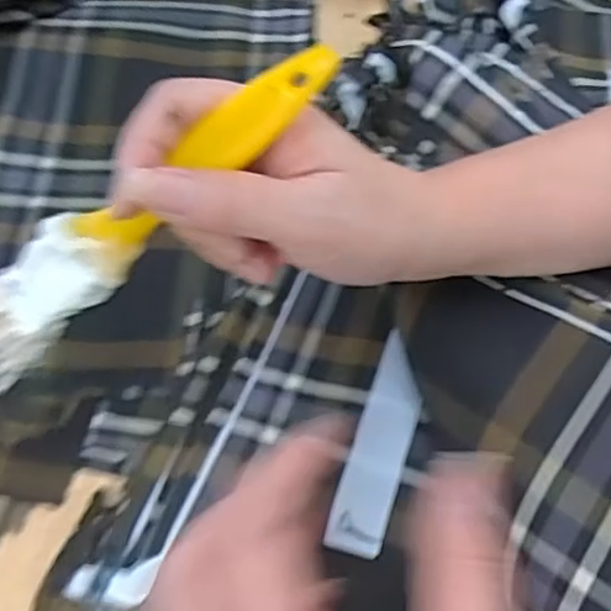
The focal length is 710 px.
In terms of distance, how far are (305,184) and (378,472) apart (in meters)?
0.146

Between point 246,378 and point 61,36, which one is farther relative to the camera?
point 61,36

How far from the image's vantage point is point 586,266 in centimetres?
29.0

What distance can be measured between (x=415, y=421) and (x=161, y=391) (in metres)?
0.130

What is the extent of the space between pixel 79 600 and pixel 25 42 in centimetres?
32.7

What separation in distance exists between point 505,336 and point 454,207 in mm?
66

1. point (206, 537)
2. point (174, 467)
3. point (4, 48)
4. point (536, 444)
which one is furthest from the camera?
point (4, 48)

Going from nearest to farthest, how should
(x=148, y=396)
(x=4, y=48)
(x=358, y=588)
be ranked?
(x=358, y=588), (x=148, y=396), (x=4, y=48)

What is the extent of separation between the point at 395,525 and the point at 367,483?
0.021 meters

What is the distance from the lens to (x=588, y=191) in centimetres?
26.8

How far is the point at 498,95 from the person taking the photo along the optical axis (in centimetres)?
33.4

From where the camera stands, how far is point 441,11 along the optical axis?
431 mm

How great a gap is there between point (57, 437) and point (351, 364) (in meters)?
0.145

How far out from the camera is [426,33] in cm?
35.3

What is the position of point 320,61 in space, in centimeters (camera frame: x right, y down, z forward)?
(0.5, -7.7, 21.9)

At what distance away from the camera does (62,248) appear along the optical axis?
257 mm

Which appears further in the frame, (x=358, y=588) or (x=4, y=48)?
(x=4, y=48)

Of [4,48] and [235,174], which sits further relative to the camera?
[4,48]

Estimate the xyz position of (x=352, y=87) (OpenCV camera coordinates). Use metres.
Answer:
(0.028, -0.131, 0.415)

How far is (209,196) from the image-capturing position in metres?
0.232

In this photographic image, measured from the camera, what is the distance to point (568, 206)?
269 mm

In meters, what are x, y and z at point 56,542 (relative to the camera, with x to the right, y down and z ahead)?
(-0.109, 0.105, 0.353)

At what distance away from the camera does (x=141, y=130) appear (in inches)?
9.25
